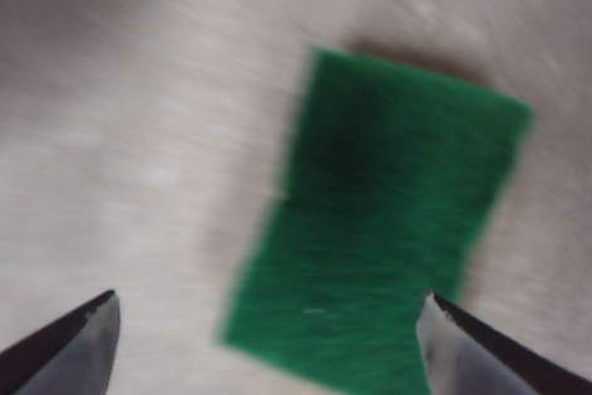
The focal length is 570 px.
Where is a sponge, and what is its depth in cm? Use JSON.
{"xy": [403, 153], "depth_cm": 17.5}
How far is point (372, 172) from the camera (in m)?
0.178
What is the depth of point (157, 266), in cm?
22.4
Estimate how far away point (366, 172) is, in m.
0.179
